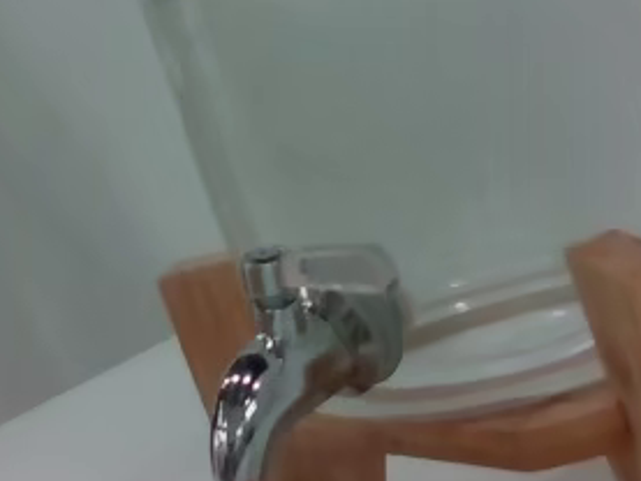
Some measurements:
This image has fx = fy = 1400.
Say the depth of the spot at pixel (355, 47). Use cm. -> Approximately 36.8 cm
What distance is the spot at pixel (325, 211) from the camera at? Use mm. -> Approximately 385 mm
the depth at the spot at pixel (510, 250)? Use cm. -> Approximately 37.9 cm
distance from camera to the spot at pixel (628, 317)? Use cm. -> Approximately 34.9 cm
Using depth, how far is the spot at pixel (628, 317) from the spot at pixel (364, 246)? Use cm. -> Approximately 7.4 cm
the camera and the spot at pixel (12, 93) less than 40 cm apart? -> No
